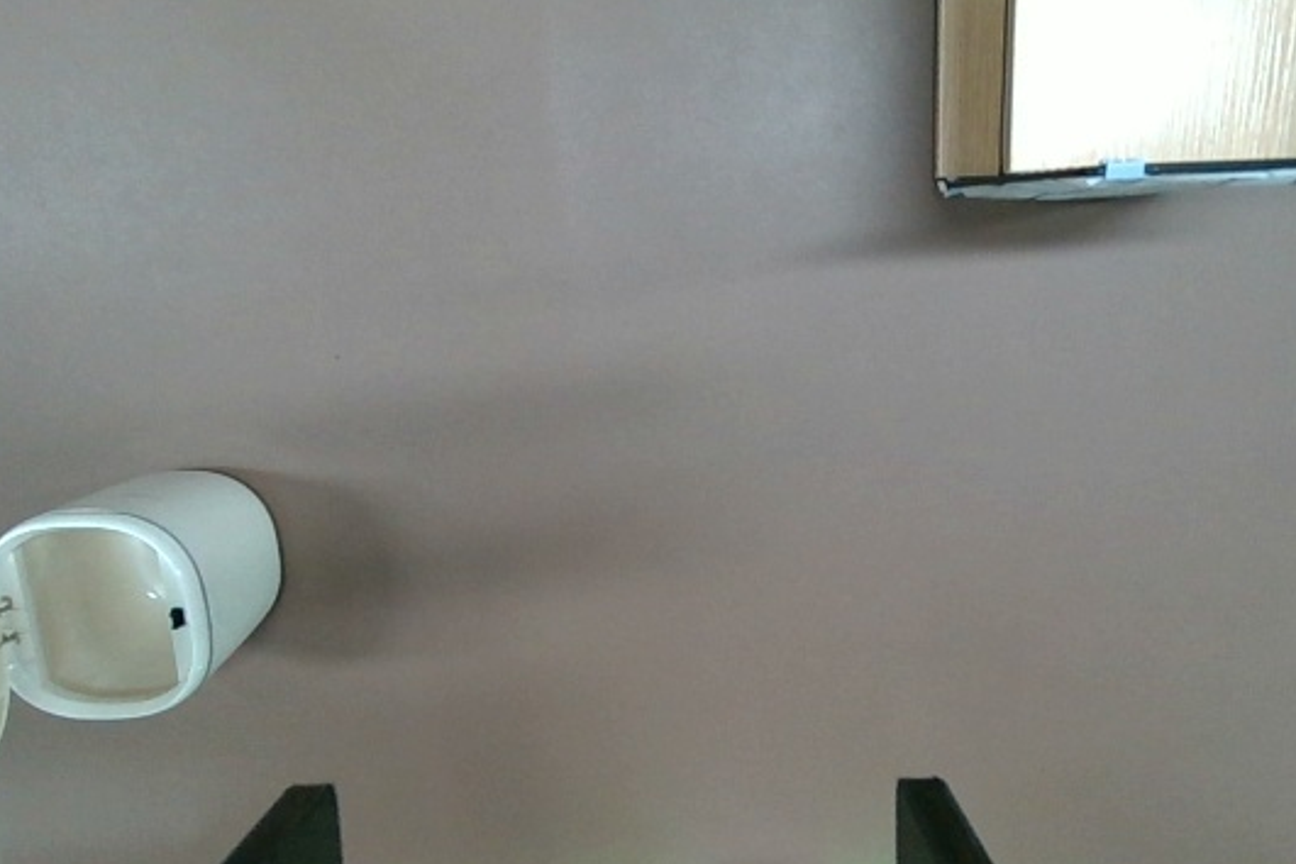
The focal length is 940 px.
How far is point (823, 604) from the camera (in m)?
0.70
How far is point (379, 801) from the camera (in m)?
0.74
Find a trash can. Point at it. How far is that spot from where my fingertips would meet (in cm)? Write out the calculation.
Where the fingertips would meet: pixel (627, 771), depth ≈ 15.5 cm
Trash can: pixel (103, 606), depth ≈ 58.5 cm
Ahead = object depth - fingertip depth = 58.5 - 15.5 = 43.0 cm
Right of the fingertips ≈ -35.6 cm
Down from the fingertips ≈ 4.6 cm
Distance = √(ahead² + right² + down²) = √(43.0² + (-35.6)² + 4.6²) = 56.0 cm
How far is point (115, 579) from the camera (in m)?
0.58
